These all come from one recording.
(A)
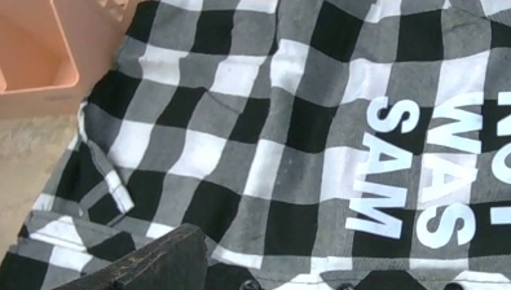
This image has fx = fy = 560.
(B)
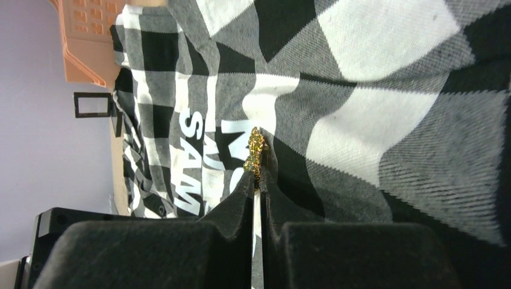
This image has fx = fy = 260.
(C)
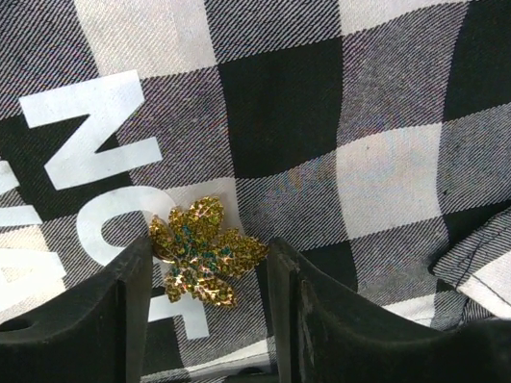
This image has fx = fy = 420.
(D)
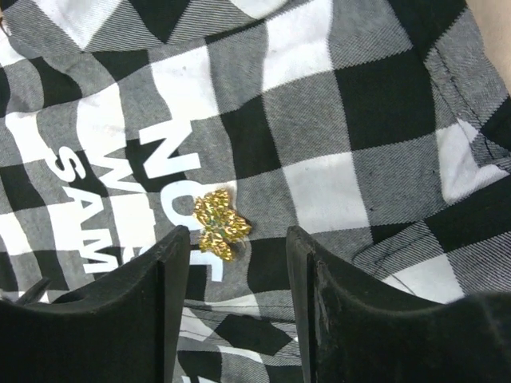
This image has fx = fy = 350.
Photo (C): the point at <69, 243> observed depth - 140 mm
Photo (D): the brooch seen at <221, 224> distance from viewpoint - 209 mm
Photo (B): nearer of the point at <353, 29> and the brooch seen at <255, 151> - the point at <353, 29>
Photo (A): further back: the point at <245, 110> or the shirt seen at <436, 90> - the point at <245, 110>
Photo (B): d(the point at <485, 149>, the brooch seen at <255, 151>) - 106 mm
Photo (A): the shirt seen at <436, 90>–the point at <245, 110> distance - 152 mm
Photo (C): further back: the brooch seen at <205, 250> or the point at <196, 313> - the point at <196, 313>
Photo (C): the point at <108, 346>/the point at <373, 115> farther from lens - the point at <373, 115>
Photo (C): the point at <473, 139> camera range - 147 mm
